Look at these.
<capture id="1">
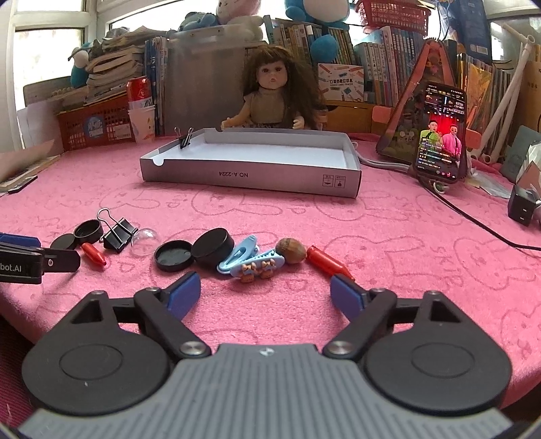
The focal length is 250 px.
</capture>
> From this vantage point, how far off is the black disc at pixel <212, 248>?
about 7 in
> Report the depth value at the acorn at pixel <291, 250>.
about 7 in
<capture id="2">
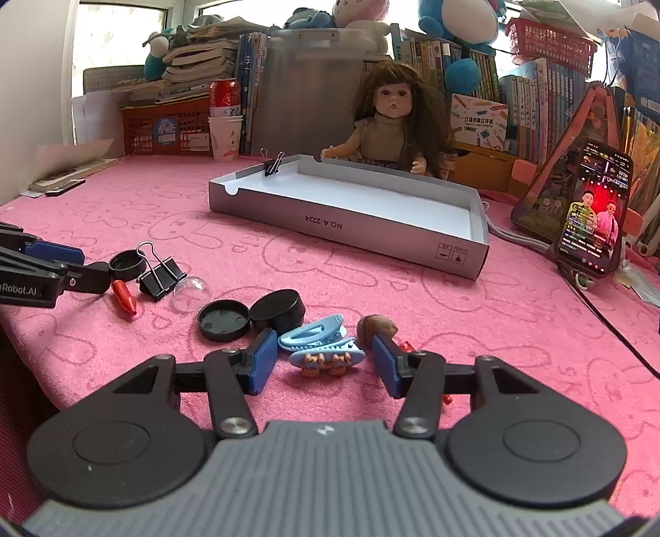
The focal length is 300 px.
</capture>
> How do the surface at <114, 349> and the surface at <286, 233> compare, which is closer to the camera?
the surface at <114, 349>
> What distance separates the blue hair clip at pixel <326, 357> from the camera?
about 6 in
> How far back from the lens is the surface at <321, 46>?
about 21 in
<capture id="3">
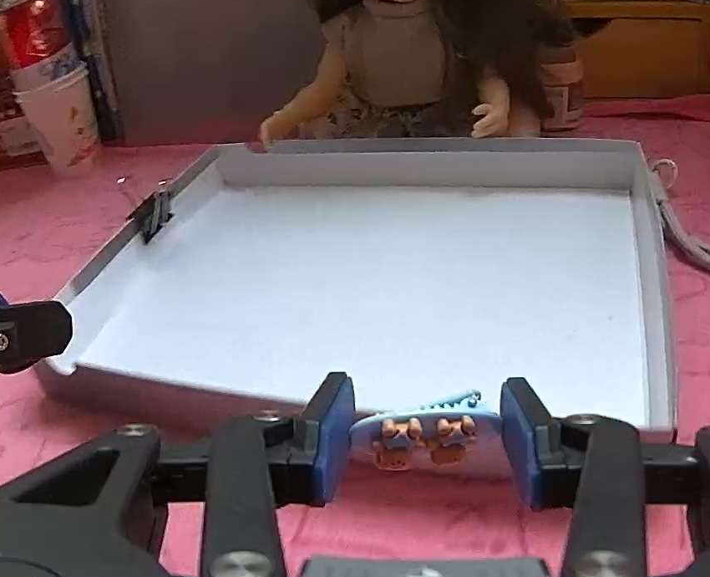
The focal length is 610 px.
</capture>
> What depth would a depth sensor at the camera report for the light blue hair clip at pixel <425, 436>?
about 5 in
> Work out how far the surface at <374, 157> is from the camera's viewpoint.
about 16 in
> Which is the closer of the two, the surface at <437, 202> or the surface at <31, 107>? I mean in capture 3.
the surface at <437, 202>
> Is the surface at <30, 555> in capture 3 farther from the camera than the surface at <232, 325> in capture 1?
no
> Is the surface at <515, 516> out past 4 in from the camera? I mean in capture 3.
yes
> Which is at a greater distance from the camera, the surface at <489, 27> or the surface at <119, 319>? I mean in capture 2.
the surface at <489, 27>
